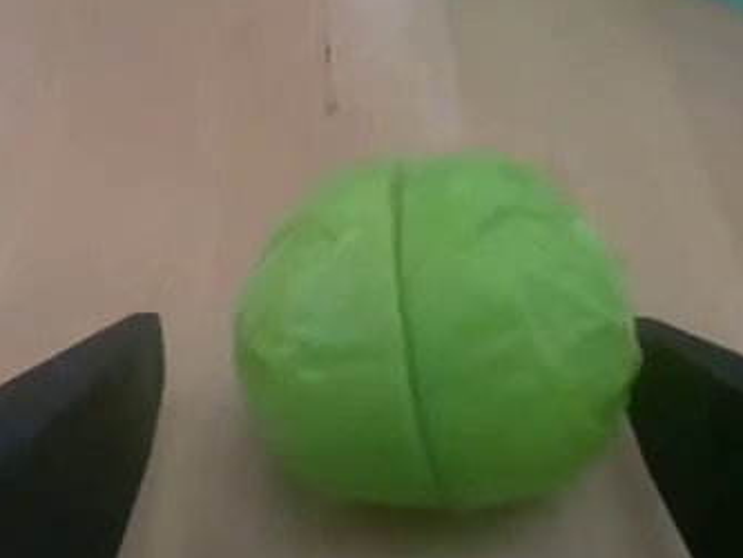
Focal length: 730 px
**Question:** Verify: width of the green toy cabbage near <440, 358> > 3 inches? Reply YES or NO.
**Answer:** NO

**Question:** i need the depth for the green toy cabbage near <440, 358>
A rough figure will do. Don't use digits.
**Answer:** Three inches

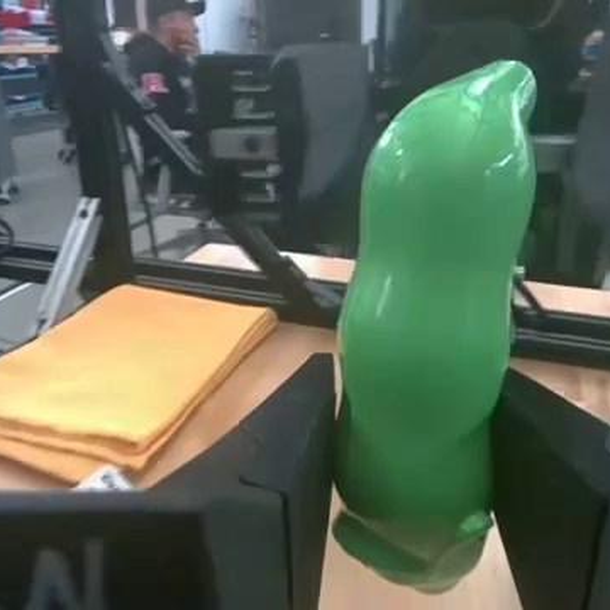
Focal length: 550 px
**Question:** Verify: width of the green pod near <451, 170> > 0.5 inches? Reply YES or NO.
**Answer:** YES

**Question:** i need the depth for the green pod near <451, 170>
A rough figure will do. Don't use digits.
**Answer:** Three inches

